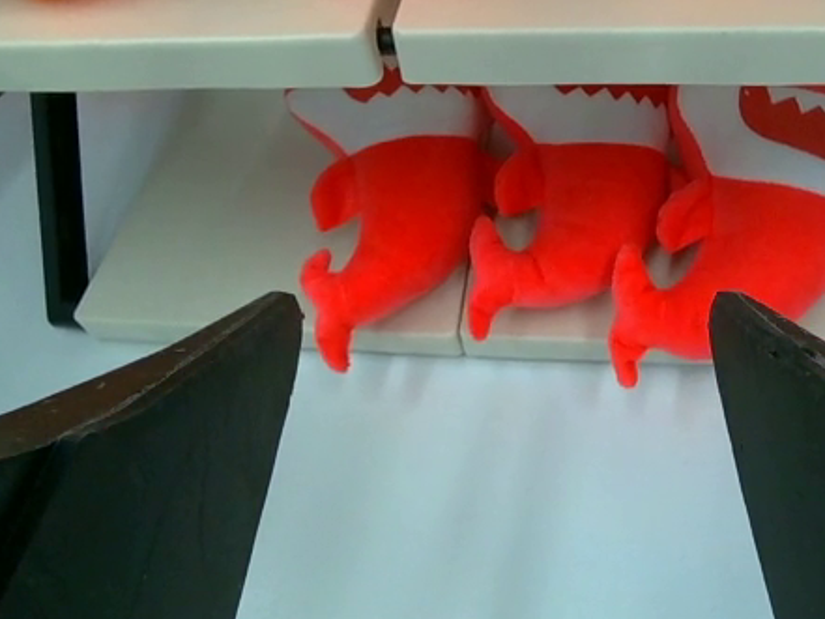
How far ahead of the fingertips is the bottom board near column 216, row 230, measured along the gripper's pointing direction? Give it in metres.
0.202 m
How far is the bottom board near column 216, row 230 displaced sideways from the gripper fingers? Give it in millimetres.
left 186 mm
